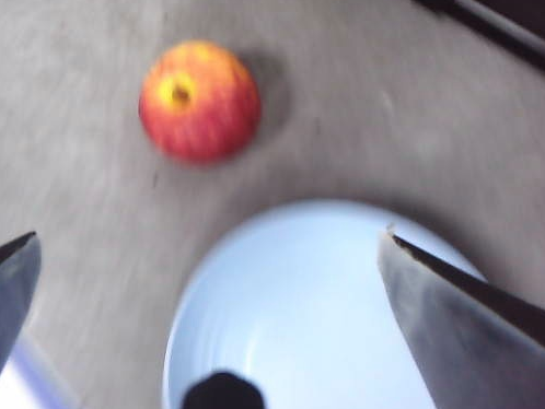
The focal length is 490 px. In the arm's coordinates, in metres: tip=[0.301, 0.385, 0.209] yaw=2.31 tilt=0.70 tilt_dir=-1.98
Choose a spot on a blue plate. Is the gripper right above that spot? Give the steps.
Blue plate: at (317, 306)
Spot straight below the gripper: (312, 267)
Error right in the image ≈ 0.002 m
Error up in the image ≈ -0.023 m
Image right, in the arm's axes = (cos(yaw), sin(yaw)) = (cos(2.31), sin(2.31)) = (-0.674, 0.739)
Image up, in the arm's axes = (-sin(yaw), cos(yaw)) = (-0.739, -0.674)
Move = error right × image right + error up × image up = 0.002 × (-0.674, 0.739) + (-0.023) × (-0.739, -0.674) = (0.016, 0.017) m
Target = tip + move = (0.301, 0.385) + (0.016, 0.017) = (0.317, 0.402) m
Length of the move = √(0.016² + 0.017²) = 0.023 m
Lined up (within 0.02 m)? 0.023 ≥ 0.02, so no
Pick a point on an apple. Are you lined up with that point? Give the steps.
Apple: at (199, 102)
Spot straight below the gripper: (312, 267)
Error right in the image ≈ -0.052 m
Error up in the image ≈ 0.091 m
Image right, in the arm's axes = (cos(yaw), sin(yaw)) = (cos(2.31), sin(2.31)) = (-0.674, 0.739)
Image up, in the arm's axes = (-sin(yaw), cos(yaw)) = (-0.739, -0.674)
Move = error right × image right + error up × image up = -0.052 × (-0.674, 0.739) + 0.091 × (-0.739, -0.674) = (-0.032, -0.100) m
Target = tip + move = (0.301, 0.385) + (-0.032, -0.100) = (0.269, 0.285) m
Length of the move = √((-0.032)² + (-0.100)²) = 0.105 m
Lined up (within 0.02 m)? 0.105 ≥ 0.02, so no
